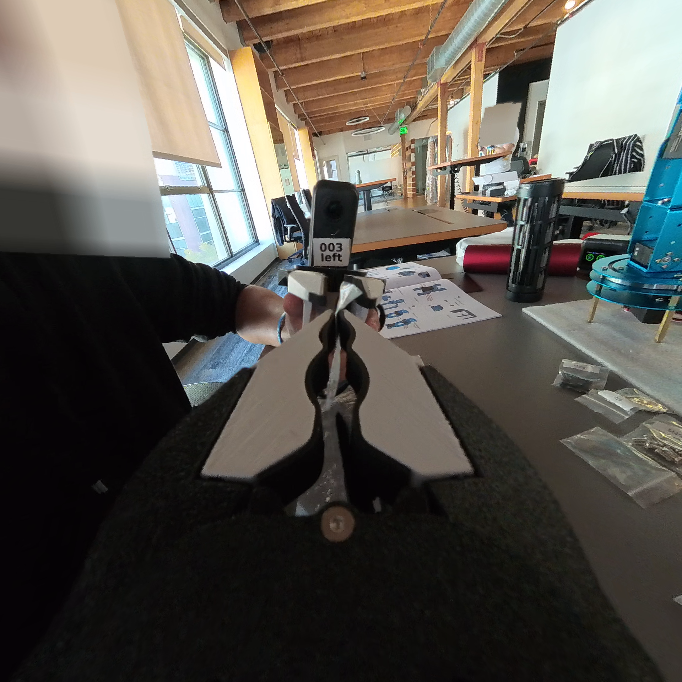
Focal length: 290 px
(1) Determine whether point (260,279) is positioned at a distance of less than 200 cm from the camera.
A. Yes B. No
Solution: B
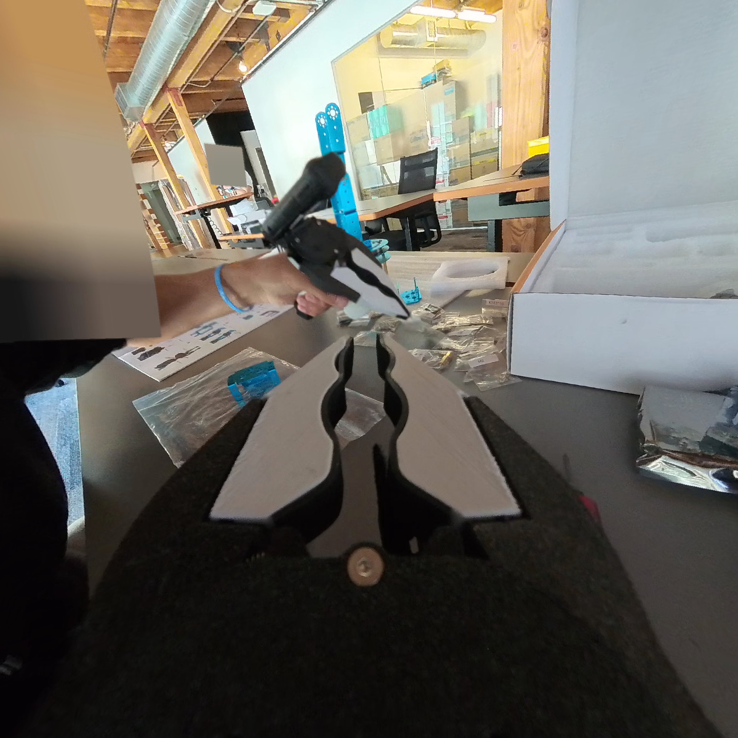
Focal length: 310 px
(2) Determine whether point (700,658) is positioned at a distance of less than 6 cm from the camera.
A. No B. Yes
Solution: A
